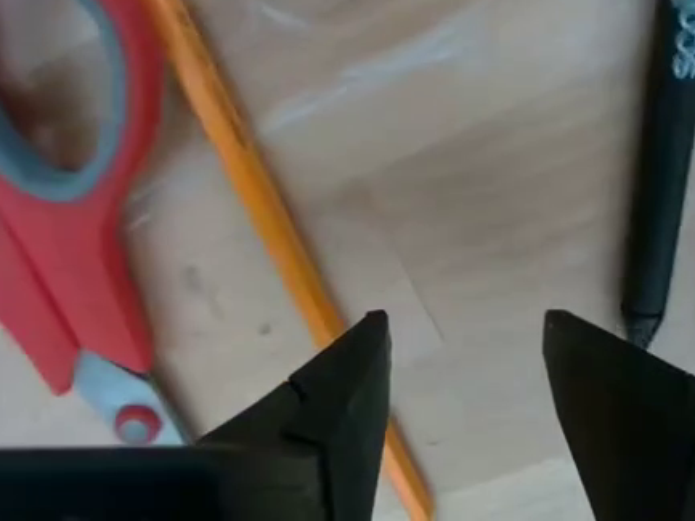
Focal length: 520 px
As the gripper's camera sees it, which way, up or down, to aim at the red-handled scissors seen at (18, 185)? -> Move the hand up.
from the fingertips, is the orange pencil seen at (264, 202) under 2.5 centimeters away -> No.
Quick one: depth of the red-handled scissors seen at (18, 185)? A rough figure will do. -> Roughly 9 centimeters from the viewpoint.
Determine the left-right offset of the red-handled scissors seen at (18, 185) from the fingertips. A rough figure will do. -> From here, 8 centimeters left.
